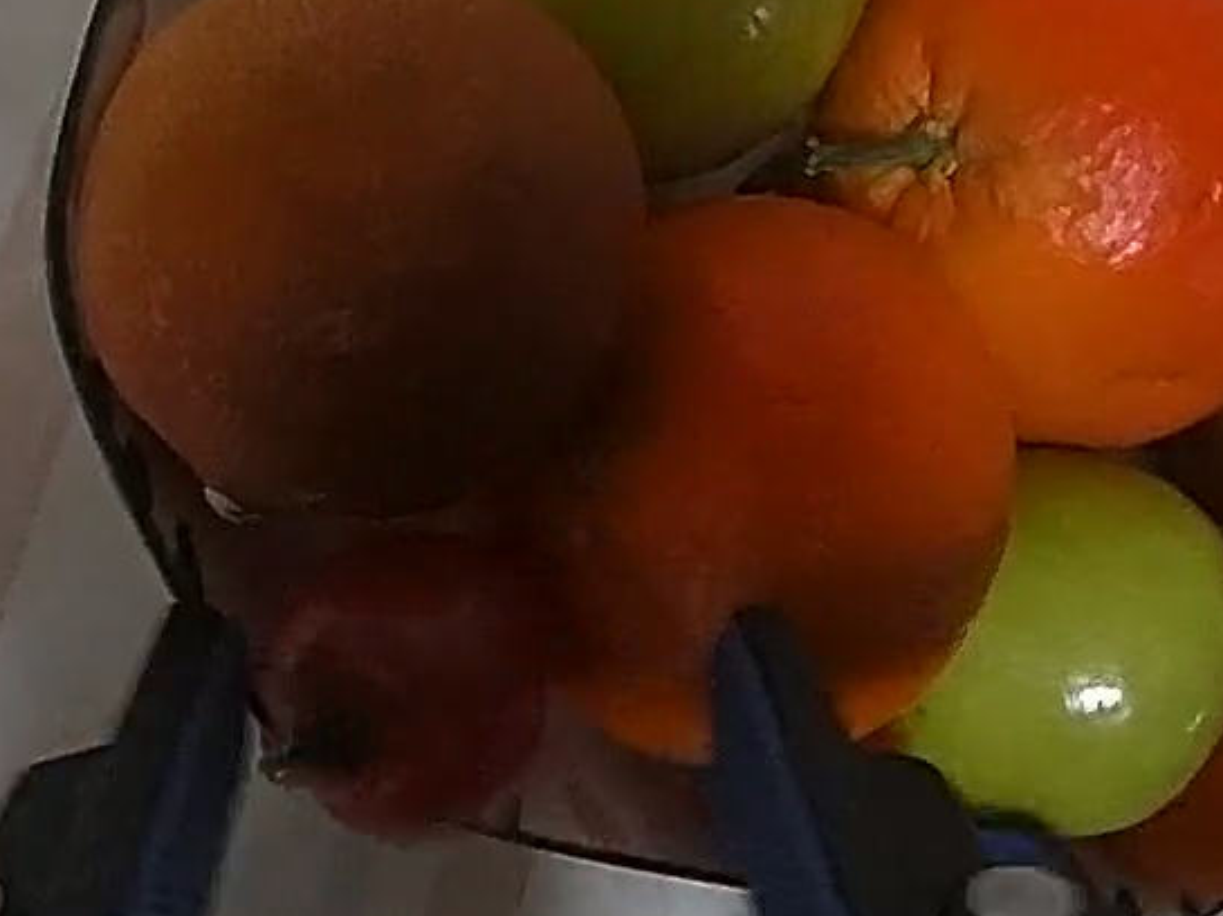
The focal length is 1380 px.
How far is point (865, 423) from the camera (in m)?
0.126
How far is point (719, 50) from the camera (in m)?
0.141
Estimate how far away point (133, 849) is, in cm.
8.2
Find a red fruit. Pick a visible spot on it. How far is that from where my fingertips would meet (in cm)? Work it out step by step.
Where the fingertips would meet: pixel (463, 634), depth ≈ 13.1 cm
Red fruit: pixel (416, 652), depth ≈ 12.2 cm
Ahead = object depth − fingertip depth = 12.2 − 13.1 = -0.9 cm
Right of the fingertips ≈ -0.4 cm
Down from the fingertips ≈ -0.1 cm
Distance = √(ahead² + right² + down²) = √((-0.9)² + (-0.4)² + (-0.1)²) = 1.0 cm
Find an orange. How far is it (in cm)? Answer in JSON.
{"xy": [1078, 104], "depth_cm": 14.3}
